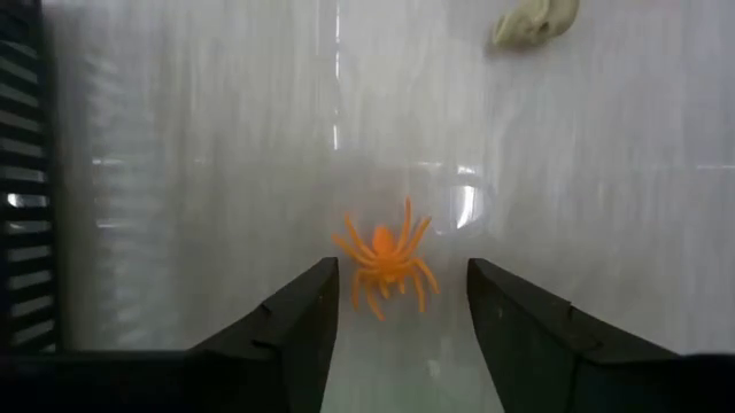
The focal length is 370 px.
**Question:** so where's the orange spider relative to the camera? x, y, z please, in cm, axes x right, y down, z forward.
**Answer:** (0.4, 1.4, 11.0)

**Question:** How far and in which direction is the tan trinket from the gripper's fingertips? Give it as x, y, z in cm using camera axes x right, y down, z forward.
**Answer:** (3.4, -7.0, -0.8)

